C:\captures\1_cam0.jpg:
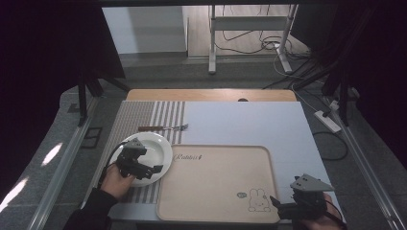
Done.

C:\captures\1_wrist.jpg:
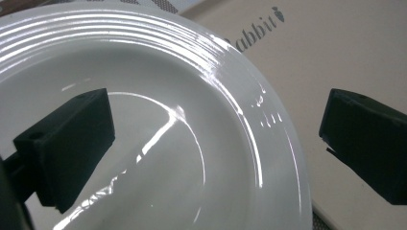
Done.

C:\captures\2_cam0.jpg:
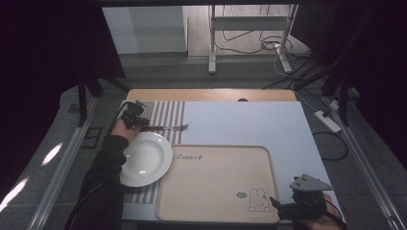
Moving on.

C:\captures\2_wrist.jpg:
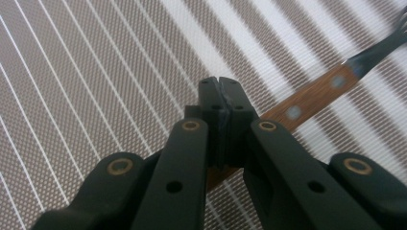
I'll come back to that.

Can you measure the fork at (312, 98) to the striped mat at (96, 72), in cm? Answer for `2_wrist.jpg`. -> 11.6
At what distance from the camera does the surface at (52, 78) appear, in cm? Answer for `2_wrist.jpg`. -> 11.8
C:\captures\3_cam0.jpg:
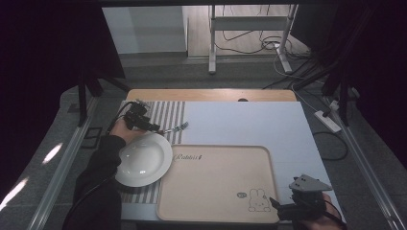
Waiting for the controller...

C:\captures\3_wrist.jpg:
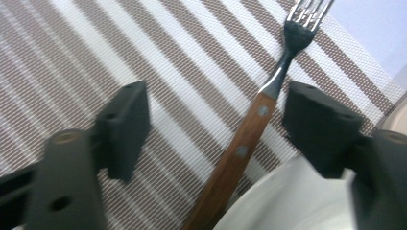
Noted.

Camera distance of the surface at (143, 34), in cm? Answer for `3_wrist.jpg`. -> 13.5
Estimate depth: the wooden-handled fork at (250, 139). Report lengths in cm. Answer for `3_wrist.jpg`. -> 12.4
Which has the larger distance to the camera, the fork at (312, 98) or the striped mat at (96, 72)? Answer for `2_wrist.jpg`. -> striped mat
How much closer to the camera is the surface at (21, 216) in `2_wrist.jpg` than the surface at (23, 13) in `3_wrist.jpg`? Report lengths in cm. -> 2.2
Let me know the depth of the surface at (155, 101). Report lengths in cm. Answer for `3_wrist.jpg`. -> 12.8
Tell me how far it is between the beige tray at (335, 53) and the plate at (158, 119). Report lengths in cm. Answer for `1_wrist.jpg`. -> 17.6
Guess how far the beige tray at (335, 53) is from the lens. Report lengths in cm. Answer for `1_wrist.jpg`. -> 19.6
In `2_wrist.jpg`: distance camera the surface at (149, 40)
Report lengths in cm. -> 12.1
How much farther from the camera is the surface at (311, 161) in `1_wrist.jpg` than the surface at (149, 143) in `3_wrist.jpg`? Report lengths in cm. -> 3.1
